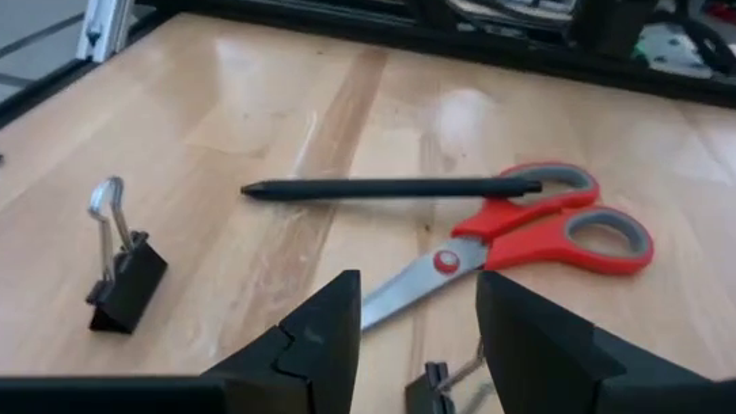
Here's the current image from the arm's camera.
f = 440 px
Query: How far is pixel <2, 354> to pixel <629, 202>?
(1) 6.4 inches
(2) 11.3 inches
Result: 2
Query: What depth would a depth sensor at the camera report for pixel <698, 208>?
(1) 9.6 inches
(2) 16.9 inches
Result: 1
Query: distance from camera to pixel <629, 202>?
(1) 9.5 inches
(2) 19.8 inches
Result: 1
Query: Give the range difference of pixel <110, 14> relative to pixel <579, 200>.
(1) 3.2 inches
(2) 6.4 inches
(3) 4.5 inches
Result: 1
Query: Compute the norm of the vector from pixel <110, 14> to pixel <579, 200>.
(1) 100.7 inches
(2) 50.5 inches
(3) 12.7 inches
(4) 25.4 inches
Result: 3
Query: How far from the camera would you say pixel <2, 354> is?
(1) 5.7 inches
(2) 3.5 inches
Result: 1
Query: What's the distance to pixel <204, 349> from the camera position?
(1) 6.0 inches
(2) 3.4 inches
(3) 2.0 inches
Result: 1
